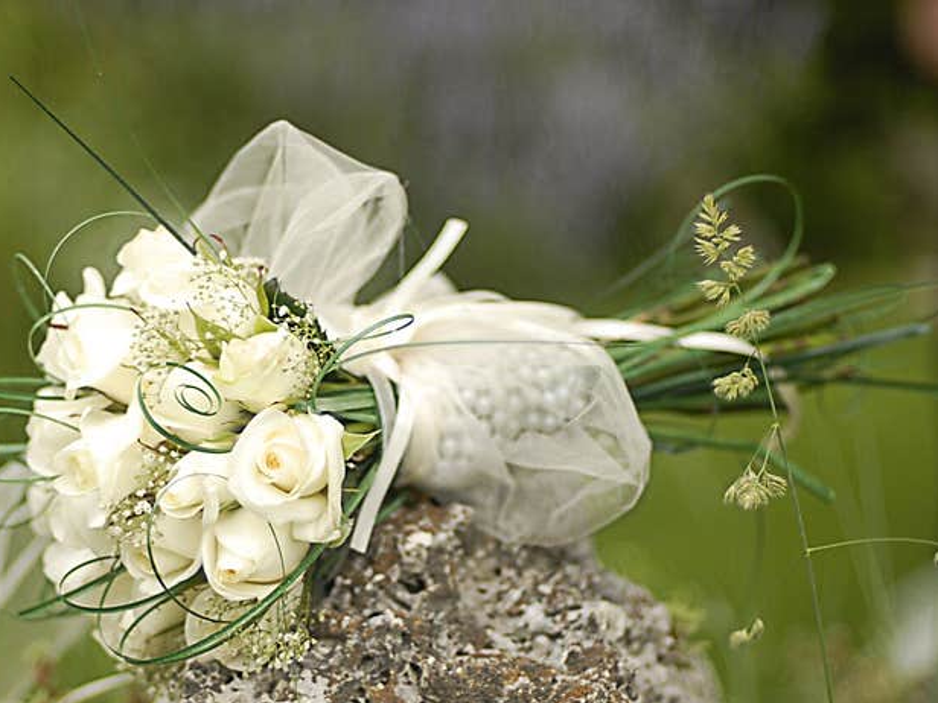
I need the width of the white flower cluster near (178, 445). Measure in mm.
=> 184 mm.
What would you say the width of the bridal bouquet near (297, 410) is? Measure in mm.
=> 234 mm.
